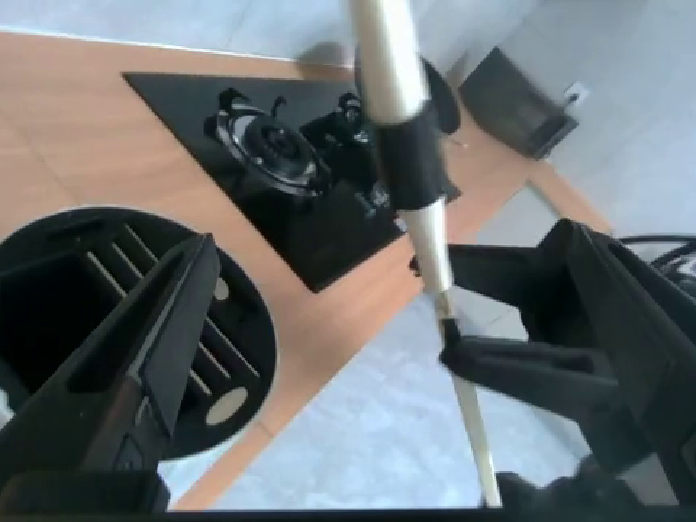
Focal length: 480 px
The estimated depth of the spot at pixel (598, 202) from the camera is 1.82 meters.
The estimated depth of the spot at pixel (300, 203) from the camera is 0.76 meters.
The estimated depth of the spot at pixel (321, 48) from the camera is 1.12 meters.
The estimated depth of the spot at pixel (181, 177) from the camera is 0.65 meters.
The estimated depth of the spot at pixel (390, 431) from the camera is 1.70 meters.
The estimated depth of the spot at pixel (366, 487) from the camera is 1.53 meters.
